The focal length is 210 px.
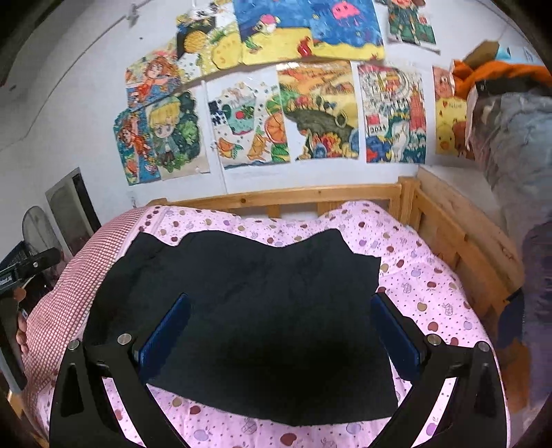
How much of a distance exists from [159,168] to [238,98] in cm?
46.3

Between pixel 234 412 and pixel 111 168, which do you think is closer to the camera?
pixel 234 412

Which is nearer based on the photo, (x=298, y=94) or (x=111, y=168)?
(x=298, y=94)

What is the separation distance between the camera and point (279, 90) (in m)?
0.62

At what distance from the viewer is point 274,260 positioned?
1.165 ft

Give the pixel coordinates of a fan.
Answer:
(38, 227)

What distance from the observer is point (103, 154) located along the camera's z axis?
806 mm

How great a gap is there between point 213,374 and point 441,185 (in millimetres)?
723

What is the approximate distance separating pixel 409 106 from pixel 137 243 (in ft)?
3.07

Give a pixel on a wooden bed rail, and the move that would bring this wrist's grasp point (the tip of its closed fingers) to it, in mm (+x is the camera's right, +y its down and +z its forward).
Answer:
[459, 241], offset (462, -11, 267)

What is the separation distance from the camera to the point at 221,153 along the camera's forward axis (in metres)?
0.76

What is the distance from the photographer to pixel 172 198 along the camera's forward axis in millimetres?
892

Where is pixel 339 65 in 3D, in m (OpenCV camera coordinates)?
(0.209, -0.562, 0.536)

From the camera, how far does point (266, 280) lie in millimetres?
307

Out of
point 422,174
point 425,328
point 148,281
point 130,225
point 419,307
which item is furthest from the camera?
point 422,174

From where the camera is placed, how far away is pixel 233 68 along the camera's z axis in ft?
1.90

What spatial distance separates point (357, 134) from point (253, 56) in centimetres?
46.1

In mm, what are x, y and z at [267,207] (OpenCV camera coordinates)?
(-35, -90, 795)

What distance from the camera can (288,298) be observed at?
0.28m
